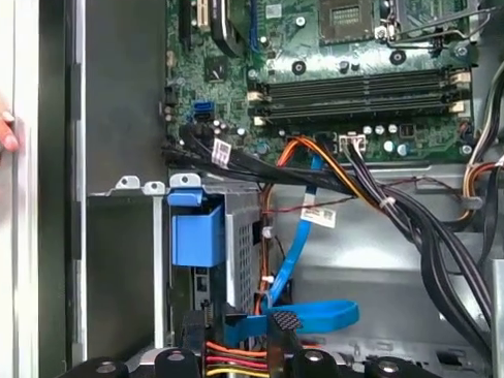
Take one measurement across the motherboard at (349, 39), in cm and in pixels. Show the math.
Actual span ≈ 24.8 cm
Edges: (167, 37), (471, 42)
Span in pixels = √((471 − 167)² + (42 − 37)²) = 304 px
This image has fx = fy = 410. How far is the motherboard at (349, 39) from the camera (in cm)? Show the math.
Distance from the camera = focal length × actual span ÷ span in pixels = 410 × 24.8 ÷ 304 = 33.4 cm
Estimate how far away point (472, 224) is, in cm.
27.0
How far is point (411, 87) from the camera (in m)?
0.303
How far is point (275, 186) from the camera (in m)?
0.314
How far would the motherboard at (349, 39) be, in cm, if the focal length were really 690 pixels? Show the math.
Distance from the camera = focal length × actual span ÷ span in pixels = 690 × 24.8 ÷ 304 = 56.3 cm
